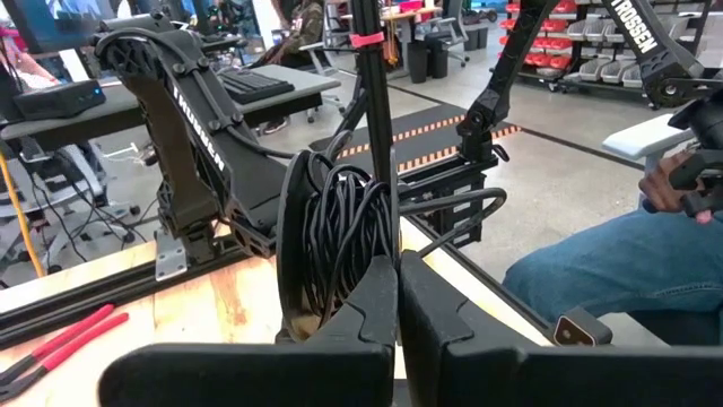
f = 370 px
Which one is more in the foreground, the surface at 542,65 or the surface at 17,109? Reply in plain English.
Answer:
The surface at 542,65 and the surface at 17,109 differ in depth, and the closer of them is the surface at 17,109.
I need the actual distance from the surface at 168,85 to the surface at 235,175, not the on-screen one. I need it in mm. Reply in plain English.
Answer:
distance from the surface at 168,85 to the surface at 235,175 is roughly 111 mm
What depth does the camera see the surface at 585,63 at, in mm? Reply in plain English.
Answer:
The surface at 585,63 lies at roughly 3279 mm from the camera.
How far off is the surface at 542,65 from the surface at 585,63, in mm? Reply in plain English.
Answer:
The straight-line distance between the surface at 585,63 and the surface at 542,65 is 408 mm.
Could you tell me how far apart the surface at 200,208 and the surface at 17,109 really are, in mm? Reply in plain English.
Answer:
The segment joining the surface at 200,208 and the surface at 17,109 has a length of 566 mm.
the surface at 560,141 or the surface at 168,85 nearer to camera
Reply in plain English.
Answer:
Between the surface at 168,85 and the surface at 560,141, the nearer to the camera turns out to be the surface at 168,85.
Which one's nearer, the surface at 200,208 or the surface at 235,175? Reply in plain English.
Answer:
Out of the surface at 200,208 and the surface at 235,175, closest to the camera is the surface at 235,175.
